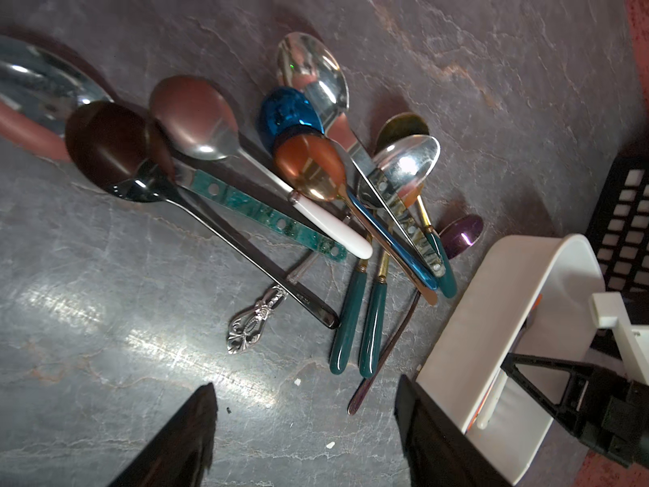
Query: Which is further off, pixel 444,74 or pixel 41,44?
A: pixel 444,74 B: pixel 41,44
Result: A
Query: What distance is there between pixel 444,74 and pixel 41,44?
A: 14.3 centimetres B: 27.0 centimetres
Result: B
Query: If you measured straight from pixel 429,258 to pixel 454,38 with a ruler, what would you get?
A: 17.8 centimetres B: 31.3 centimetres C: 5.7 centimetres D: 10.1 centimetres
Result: A
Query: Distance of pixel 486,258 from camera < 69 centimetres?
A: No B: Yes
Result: B
